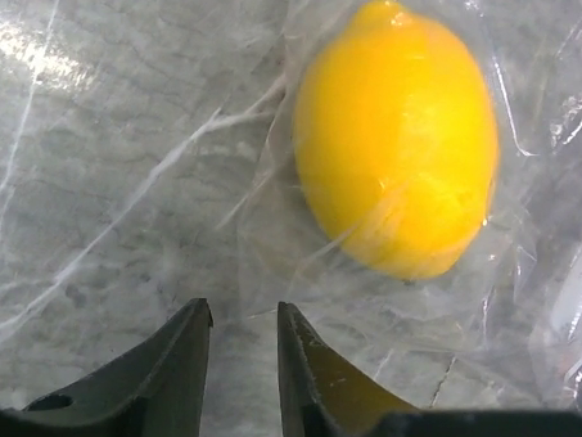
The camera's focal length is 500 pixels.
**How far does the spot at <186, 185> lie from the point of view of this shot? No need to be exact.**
Roughly 0.18 meters from the viewpoint.

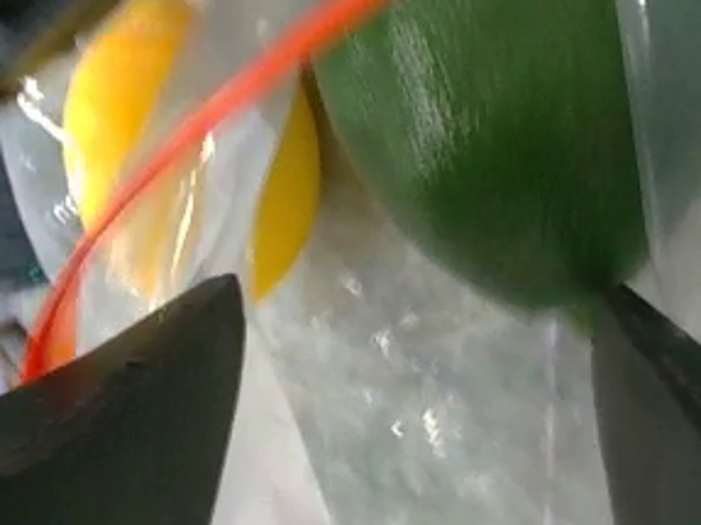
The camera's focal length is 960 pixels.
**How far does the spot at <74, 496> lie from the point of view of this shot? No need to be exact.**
Roughly 0.09 meters from the viewpoint.

